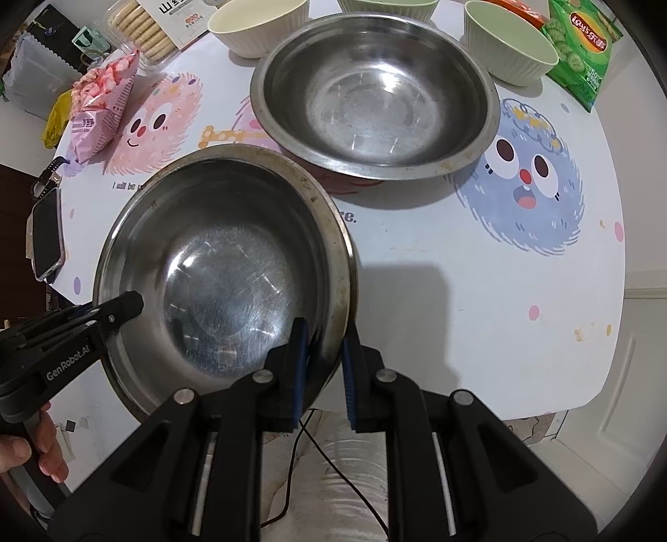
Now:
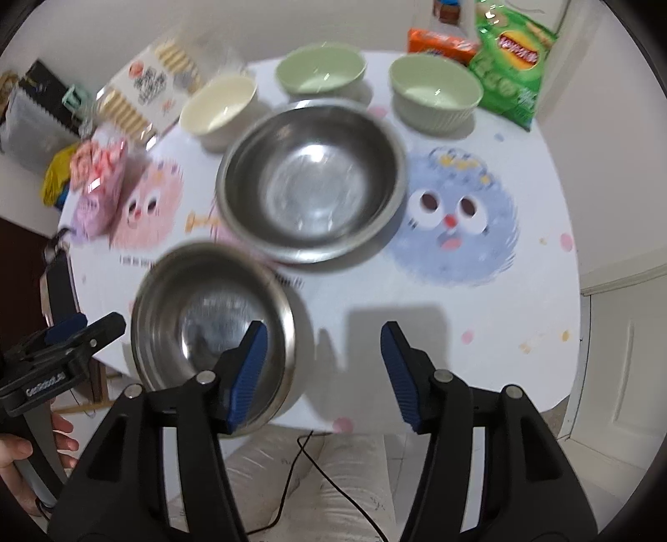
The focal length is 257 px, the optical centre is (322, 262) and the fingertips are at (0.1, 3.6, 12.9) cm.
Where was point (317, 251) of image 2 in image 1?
[383, 173]
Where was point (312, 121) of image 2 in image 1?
[380, 35]
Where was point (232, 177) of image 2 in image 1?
[274, 76]
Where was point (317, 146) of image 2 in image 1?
[381, 64]
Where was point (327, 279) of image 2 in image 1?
[389, 215]
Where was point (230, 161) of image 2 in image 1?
[273, 58]
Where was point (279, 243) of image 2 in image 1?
[331, 155]
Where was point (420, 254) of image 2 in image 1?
[496, 204]
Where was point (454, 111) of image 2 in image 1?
[534, 63]
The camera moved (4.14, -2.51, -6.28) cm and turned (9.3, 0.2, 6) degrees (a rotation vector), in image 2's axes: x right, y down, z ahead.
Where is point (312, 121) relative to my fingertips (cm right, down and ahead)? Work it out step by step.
Same point in image 1: (380, 35)
Lens distortion: too large to triangulate
Depth by eye ~ 25.6 cm
Right of the camera ~ -1.1 cm
Down from the camera ~ -15.8 cm
From the fingertips = (right, down, depth) - fingertips = (-1.1, -15.8, 25.6) - (0.1, 3.6, 12.9) = (-1.2, -19.4, 12.7) cm
Between the fingers? no
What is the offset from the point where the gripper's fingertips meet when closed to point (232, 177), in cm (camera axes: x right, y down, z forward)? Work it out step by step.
Same point in image 1: (274, 76)
Lens distortion: too large to triangulate
Depth by eye ~ 24.1 cm
Right of the camera ~ -9.2 cm
Down from the camera ~ -8.6 cm
From the fingertips = (right, down, depth) - fingertips = (-9.2, -8.6, 24.1) - (0.1, 3.6, 12.9) = (-9.3, -12.2, 11.2) cm
Between the fingers? no
